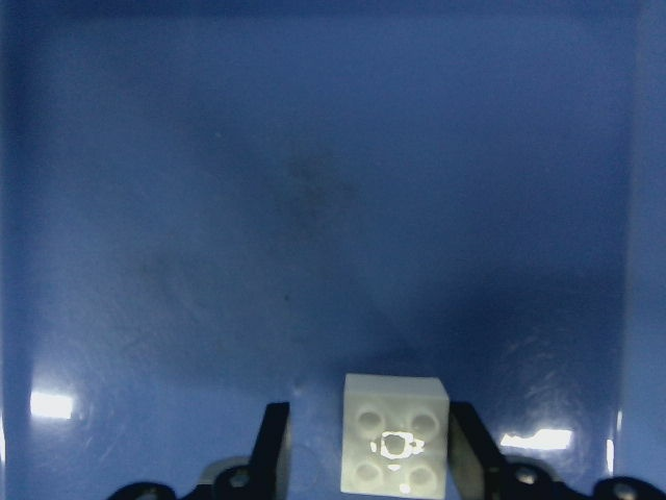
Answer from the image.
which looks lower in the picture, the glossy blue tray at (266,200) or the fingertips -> the fingertips
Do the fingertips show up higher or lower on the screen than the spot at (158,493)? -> higher
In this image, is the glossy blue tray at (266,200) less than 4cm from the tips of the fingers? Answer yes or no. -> no
